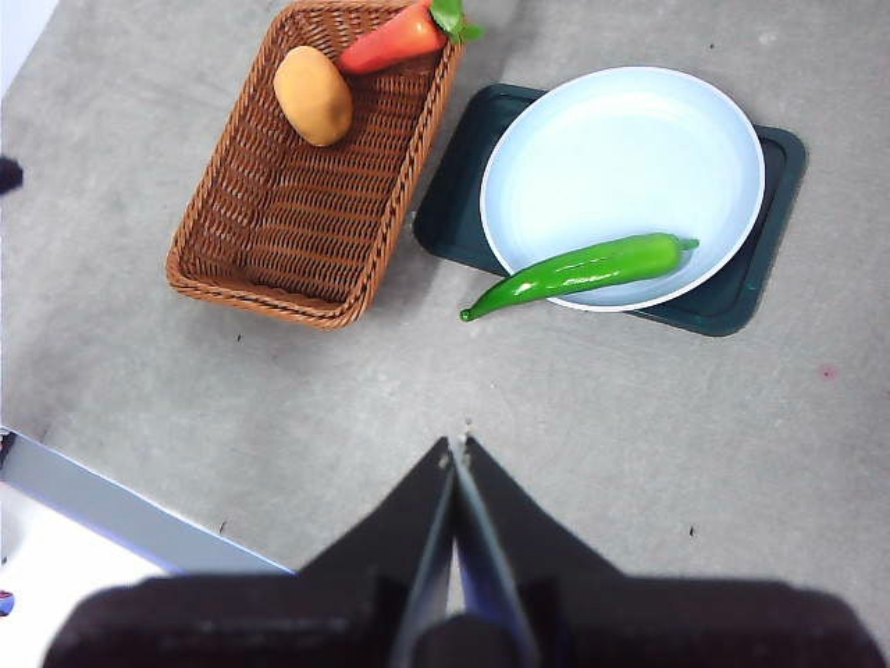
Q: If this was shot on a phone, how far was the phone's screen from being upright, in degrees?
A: 65
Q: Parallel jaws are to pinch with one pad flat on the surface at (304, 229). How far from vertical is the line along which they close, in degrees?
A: 1
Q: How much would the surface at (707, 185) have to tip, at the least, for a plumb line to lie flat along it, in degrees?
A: 74
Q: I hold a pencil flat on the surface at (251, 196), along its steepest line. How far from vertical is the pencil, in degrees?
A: 9
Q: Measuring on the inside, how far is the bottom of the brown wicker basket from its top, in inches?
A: 2.4
